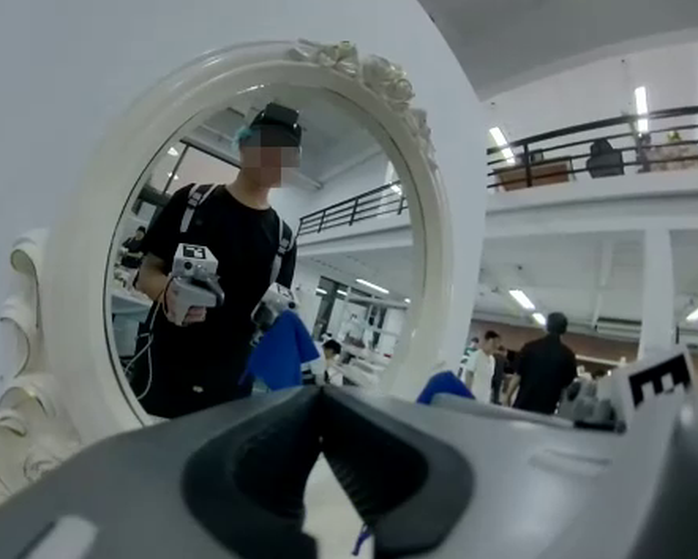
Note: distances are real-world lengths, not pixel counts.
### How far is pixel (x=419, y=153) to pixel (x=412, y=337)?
The distance is about 32 cm.

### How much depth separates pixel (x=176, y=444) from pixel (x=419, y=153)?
Depth difference is 33 cm.

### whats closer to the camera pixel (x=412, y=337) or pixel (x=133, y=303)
Should be pixel (x=412, y=337).

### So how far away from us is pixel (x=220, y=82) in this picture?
18 cm or so.

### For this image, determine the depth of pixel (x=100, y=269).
About 15 cm from the camera.

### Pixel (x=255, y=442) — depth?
Roughly 6 cm from the viewpoint.

